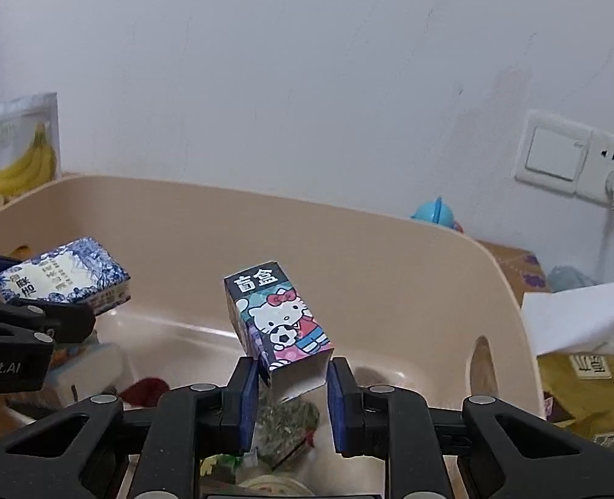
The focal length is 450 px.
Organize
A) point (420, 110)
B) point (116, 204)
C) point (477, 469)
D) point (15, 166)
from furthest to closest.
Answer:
point (420, 110) → point (15, 166) → point (116, 204) → point (477, 469)

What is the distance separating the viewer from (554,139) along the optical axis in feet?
1.566

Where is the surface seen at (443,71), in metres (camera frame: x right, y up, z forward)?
(0.155, 0.203, 0.475)

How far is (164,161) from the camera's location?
58.8cm

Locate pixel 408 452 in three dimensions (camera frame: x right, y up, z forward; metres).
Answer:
(0.017, -0.034, 0.071)

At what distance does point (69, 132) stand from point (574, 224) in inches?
28.07

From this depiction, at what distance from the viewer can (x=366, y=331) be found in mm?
290

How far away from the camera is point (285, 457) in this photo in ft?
0.713

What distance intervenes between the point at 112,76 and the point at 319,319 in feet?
1.507

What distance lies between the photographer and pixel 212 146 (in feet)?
1.857

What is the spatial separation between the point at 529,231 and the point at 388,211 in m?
0.188

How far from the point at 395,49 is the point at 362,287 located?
1.054 ft

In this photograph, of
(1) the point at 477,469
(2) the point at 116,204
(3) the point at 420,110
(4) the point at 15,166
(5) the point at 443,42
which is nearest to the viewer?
(1) the point at 477,469

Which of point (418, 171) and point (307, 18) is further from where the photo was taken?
point (418, 171)

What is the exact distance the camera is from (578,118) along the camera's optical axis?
1.520 ft

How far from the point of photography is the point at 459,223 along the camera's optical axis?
55.0 cm

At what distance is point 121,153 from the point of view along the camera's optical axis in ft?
1.946

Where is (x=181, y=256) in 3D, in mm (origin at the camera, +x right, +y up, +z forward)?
(-88, -5, 310)

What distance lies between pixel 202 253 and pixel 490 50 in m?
0.390

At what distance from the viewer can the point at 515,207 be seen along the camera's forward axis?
0.530 metres

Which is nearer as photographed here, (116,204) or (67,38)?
(116,204)

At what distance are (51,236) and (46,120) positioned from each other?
0.714 feet
